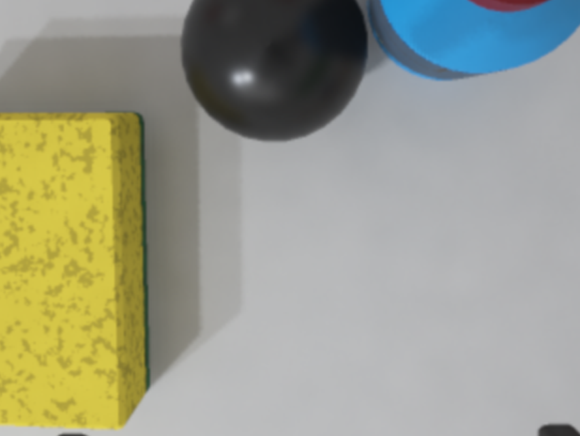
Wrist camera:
Which lies at a shorter distance from the camera: the ball @ 274,46 or the sponge @ 34,267? Reply in plain English. Answer: Of the ball @ 274,46 and the sponge @ 34,267, nearest the camera position is the ball.
The point at 340,429 and the point at 310,19: which of them is farther from the lens? Reply in plain English. Answer: Between the point at 340,429 and the point at 310,19, the one lying at greater depth is the point at 340,429.
Please determine how far apart the sponge @ 34,267 and the ball @ 274,46 are. Reply in plain English. Answer: The ball @ 274,46 lies at a distance from the sponge @ 34,267 of about 10.8 centimetres.
From where this photo was taken, how far away is the point at 389,64? Reply in plain English. Answer: The point at 389,64 lies at roughly 27.7 centimetres from the camera.
What depth would a depth sensor at the camera report for the point at 573,87? Reply in plain English. Answer: Measured from the camera, the point at 573,87 is 27.4 centimetres away.
What's the range from the camera to the point at 299,404? Reply in plain English. Answer: In camera coordinates, the point at 299,404 has a depth of 29.6 centimetres.
